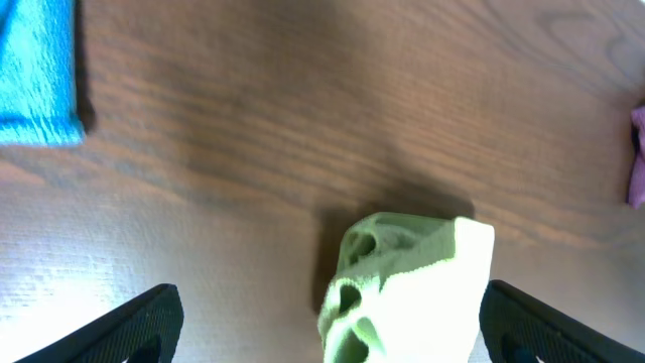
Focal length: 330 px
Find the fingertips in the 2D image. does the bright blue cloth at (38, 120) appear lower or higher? Higher.
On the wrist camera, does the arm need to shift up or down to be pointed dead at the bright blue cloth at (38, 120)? up
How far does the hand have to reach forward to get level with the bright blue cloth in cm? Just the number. 8.5
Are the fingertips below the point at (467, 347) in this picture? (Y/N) N.
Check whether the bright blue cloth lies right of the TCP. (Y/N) N.
